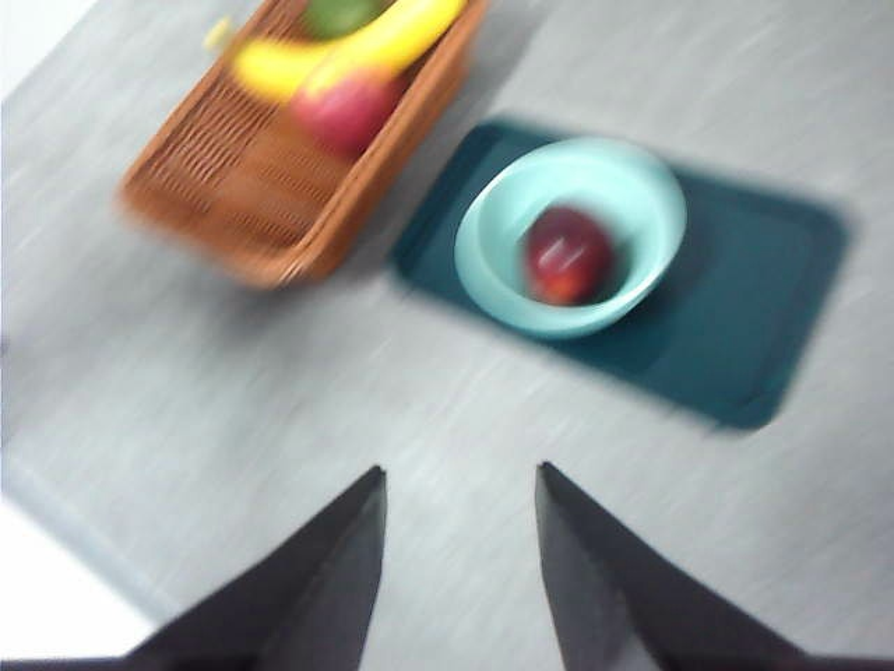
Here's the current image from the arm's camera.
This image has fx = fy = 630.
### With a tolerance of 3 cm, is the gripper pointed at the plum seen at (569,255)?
nope

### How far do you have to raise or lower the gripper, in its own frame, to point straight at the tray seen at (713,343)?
Move 2.6 in down.

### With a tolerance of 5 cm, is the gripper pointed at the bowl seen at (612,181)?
nope

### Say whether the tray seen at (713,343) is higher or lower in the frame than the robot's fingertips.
In the frame, the tray seen at (713,343) appears higher than the robot's fingertips.

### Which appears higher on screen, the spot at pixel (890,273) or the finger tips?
In the 2D image, the spot at pixel (890,273) appears higher than the finger tips.

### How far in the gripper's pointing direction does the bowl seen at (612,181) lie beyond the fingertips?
Still 11.8 in.

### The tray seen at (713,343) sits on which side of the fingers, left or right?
From what I can see, right.

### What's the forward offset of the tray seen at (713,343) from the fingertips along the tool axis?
9.4 in from the fingertips.

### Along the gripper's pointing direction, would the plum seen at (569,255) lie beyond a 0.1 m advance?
yep

